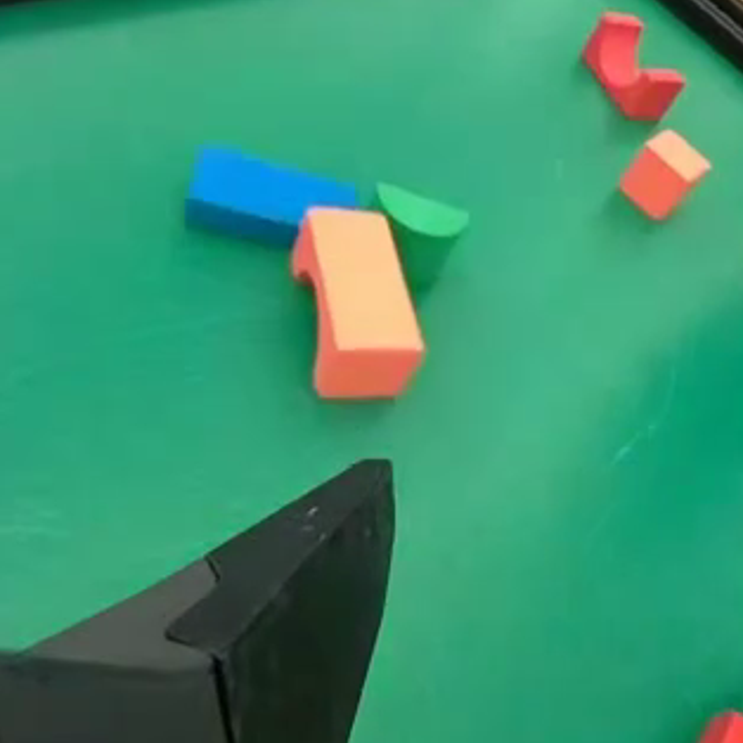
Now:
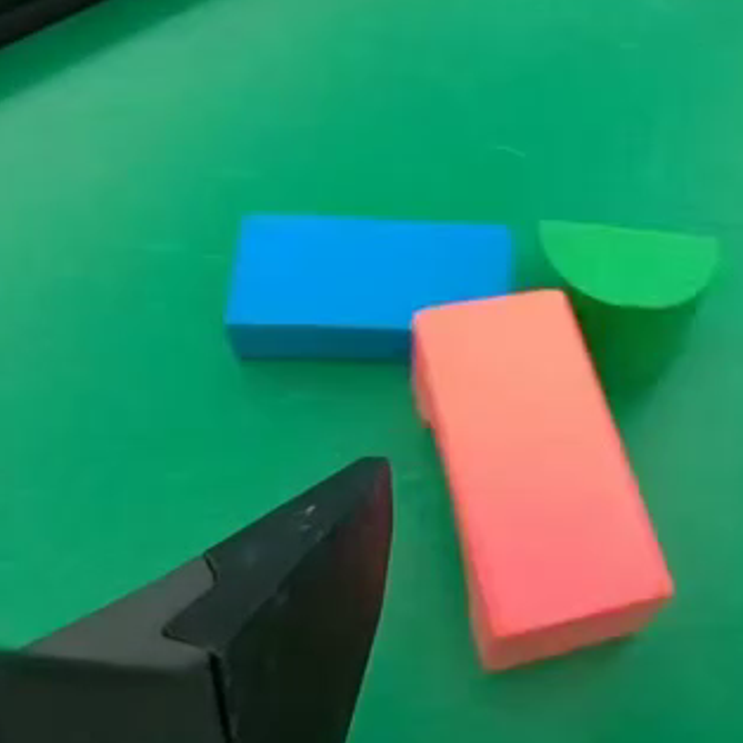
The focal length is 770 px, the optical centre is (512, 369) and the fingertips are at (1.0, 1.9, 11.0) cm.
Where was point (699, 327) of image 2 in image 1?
[453, 267]
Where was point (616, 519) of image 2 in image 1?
[401, 318]
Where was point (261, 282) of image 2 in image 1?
[211, 180]
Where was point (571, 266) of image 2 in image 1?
[391, 205]
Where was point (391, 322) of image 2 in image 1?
[283, 218]
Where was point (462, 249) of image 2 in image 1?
[329, 188]
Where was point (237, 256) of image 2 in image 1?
[195, 164]
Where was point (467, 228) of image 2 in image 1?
[334, 178]
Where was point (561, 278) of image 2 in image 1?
[385, 210]
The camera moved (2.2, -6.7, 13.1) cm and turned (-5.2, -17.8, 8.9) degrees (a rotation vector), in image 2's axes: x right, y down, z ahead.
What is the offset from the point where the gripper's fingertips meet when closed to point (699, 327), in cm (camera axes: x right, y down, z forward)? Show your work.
In image 1: (453, 267)
Lens distortion: small
With the camera's turn undone = (453, 267) rotated by (5.2, 17.8, -8.9) degrees = (674, 183)
Disparity in y = 183 - 327 = -144 px
Pixels from centre = 183 - 369 = -186 px
Depth = (focal length * move down - pixels from centre * move ahead) / disparity = (770 * (-6.7) - (-186) * 13.1) / (-144) = (-5159 - (-2436.6)) / (-144) = -2722.4 / (-144) = 18.9 cm
Right of the camera = (x - centre x) * depth / focal length = (699 - 512) * 18.9 / 770 = 4.6 cm
Down from the camera = (y - centre y) * depth / focal length = (327 - 369) * 18.9 / 770 = -1.0 cm
Offset = (right, down, depth) - fingertips = (4.6, -1.0, 18.9) - (1.0, 1.9, 11.0) = (3.6, -2.9, 7.9) cm
If I closed now, would that point be between the fingertips? no
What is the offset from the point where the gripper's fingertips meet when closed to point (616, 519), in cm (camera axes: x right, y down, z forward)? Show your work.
In image 1: (401, 318)
Lens distortion: small
With the camera's turn undone = (401, 318) rotated by (5.2, 17.8, -8.9) degrees = (629, 246)
Disparity in y = 246 - 519 = -273 px
Pixels from centre = 246 - 369 = -123 px
Depth = (focal length * move down - pixels from centre * move ahead) / disparity = (770 * (-6.7) - (-123) * 13.1) / (-273) = (-5159 - (-1611.3)) / (-273) = -3547.7 / (-273) = 13.0 cm
Right of the camera = (x - centre x) * depth / focal length = (616 - 512) * 13.0 / 770 = 1.8 cm
Down from the camera = (y - centre y) * depth / focal length = (519 - 369) * 13.0 / 770 = 2.5 cm
Offset = (right, down, depth) - fingertips = (1.8, 2.5, 13.0) - (1.0, 1.9, 11.0) = (0.8, 0.6, 2.0) cm
If I closed now, would that point be between the fingertips? no
